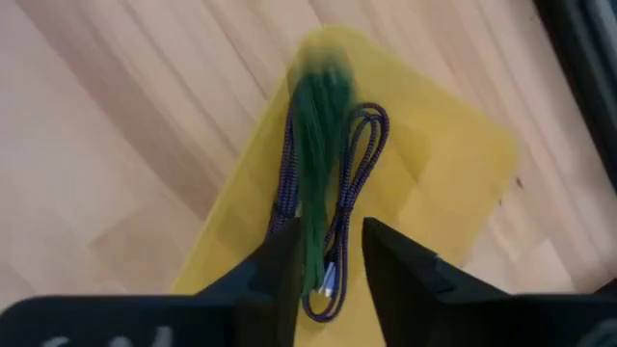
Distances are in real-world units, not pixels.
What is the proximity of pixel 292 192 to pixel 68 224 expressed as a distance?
146 millimetres

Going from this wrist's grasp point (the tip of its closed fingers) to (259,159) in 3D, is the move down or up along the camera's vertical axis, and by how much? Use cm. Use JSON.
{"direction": "up", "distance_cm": 2.9}

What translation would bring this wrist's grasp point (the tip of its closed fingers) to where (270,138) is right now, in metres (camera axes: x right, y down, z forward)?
(-0.034, -0.043, 0.097)

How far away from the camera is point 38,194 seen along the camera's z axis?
0.195m

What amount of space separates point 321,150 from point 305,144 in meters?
0.011

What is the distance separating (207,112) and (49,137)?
9.7 cm

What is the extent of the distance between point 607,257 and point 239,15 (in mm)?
340

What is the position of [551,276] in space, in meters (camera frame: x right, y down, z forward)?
(0.200, 0.082, 0.252)

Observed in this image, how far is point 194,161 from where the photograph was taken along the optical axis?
0.668ft

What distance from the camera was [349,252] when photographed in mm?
225

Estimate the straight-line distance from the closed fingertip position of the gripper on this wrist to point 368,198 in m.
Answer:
0.117

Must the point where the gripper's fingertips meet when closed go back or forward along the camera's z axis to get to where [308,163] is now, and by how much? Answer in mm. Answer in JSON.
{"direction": "forward", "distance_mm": 88}

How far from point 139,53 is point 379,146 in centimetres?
16.2

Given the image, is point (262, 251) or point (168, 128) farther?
point (168, 128)

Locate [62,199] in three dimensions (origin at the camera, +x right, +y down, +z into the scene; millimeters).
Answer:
(-155, 15, 197)

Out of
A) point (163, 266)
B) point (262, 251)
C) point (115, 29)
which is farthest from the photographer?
point (163, 266)

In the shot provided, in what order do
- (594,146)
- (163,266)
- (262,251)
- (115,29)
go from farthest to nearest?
(594,146) > (163,266) > (115,29) > (262,251)

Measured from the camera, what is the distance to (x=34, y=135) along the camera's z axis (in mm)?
189

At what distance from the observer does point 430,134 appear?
221 mm

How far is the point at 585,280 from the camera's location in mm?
256

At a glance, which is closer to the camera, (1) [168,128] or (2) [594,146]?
(1) [168,128]

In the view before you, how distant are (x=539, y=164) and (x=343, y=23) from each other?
0.594ft

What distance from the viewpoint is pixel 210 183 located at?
0.207 m

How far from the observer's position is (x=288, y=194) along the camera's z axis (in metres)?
0.201

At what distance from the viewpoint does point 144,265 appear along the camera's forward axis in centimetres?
21.0

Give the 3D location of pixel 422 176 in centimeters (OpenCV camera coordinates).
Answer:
(8.4, 0.1, 22.5)

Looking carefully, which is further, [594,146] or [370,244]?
[594,146]
